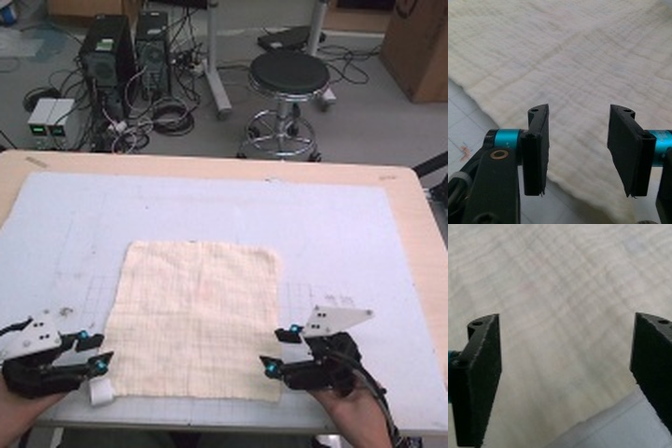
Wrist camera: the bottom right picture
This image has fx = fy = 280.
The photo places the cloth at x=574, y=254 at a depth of 18 cm.
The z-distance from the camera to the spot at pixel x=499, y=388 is 14 cm.
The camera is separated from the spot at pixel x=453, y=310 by 16 cm.
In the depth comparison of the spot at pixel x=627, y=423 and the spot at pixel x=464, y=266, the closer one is the spot at pixel x=627, y=423.
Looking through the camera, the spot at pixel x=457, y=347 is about 15 cm away.
